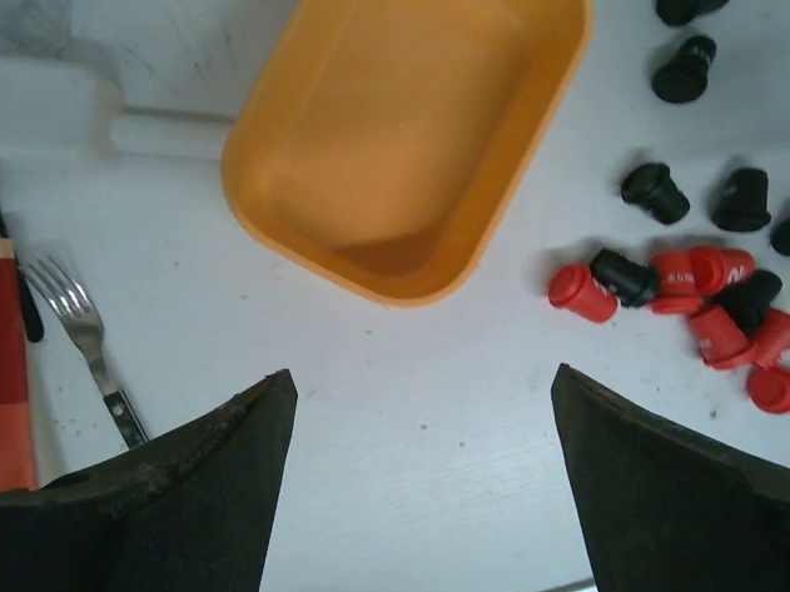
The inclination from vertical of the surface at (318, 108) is 88 degrees.
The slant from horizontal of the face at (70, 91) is 5 degrees.
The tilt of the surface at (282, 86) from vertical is 5 degrees.
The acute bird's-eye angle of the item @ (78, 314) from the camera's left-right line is 60 degrees.
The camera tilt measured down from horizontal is 83 degrees.
